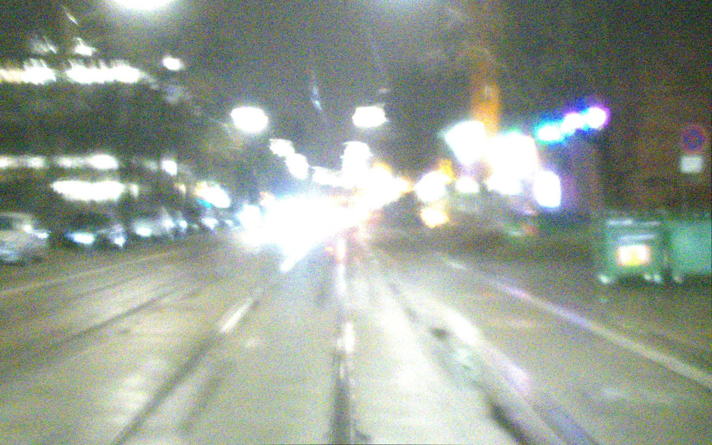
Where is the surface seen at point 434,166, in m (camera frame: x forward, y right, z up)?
(65.56, 4.18, 2.64)

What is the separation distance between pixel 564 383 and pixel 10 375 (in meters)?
5.22

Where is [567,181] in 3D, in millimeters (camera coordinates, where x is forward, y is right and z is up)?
(45765, 7723, 1320)

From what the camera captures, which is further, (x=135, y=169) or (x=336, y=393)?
(x=135, y=169)

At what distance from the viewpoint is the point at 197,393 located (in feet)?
35.5

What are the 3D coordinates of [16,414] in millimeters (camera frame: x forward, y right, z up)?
(9699, -2577, -1493)

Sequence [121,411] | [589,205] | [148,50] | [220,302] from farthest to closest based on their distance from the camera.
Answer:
[589,205] → [148,50] → [220,302] → [121,411]

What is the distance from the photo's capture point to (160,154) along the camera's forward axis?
6533cm

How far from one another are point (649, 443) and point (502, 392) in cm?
260

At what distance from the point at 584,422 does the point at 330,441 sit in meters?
2.10

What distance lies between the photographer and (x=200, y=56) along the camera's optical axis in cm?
5581

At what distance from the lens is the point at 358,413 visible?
973 cm

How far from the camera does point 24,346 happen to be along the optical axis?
570 inches

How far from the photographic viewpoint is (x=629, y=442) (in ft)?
28.1

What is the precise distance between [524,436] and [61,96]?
1297 inches

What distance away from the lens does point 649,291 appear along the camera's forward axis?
963 inches

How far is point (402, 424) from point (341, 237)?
69.2 metres

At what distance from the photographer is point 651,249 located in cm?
2386

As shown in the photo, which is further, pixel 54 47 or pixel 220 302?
pixel 54 47

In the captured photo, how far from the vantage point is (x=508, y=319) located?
61.4 ft

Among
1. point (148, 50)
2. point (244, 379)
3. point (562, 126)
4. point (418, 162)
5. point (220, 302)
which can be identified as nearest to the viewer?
point (244, 379)

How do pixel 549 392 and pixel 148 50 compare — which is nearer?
pixel 549 392

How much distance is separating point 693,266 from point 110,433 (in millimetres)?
16596
